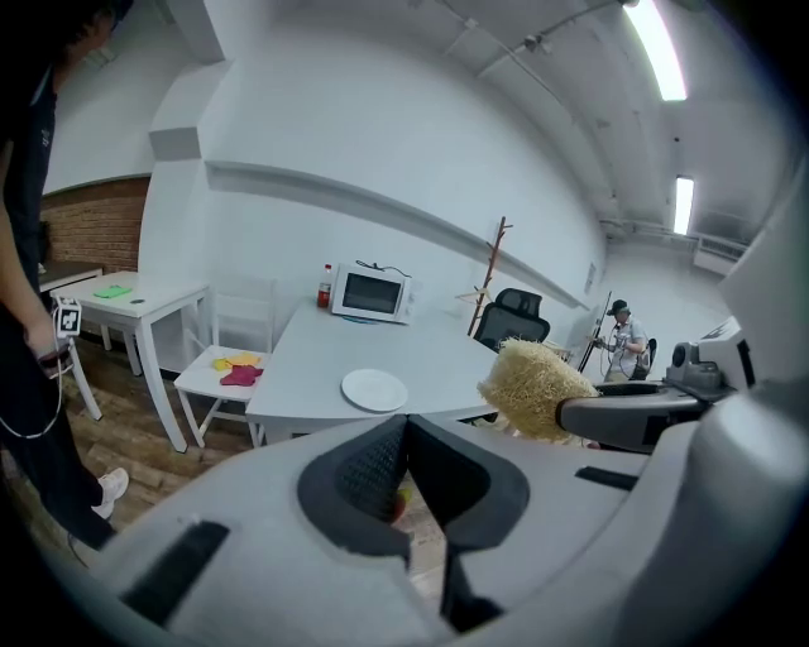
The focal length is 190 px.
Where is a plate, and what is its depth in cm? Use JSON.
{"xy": [376, 391], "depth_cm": 42.1}
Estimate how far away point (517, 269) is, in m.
1.891
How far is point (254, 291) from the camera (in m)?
0.853
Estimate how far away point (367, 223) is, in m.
1.219
